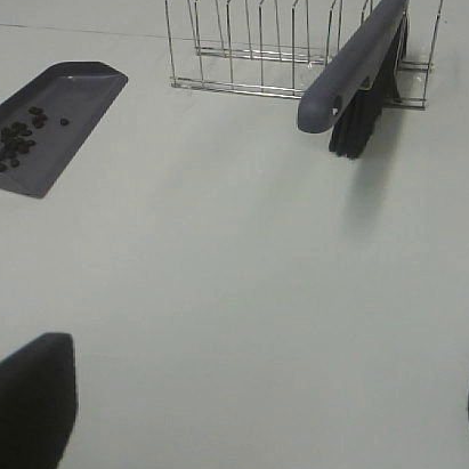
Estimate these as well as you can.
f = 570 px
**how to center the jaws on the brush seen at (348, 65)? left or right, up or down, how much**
Right: 2.7 in, up: 1.0 in

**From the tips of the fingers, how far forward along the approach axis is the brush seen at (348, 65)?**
14.8 in

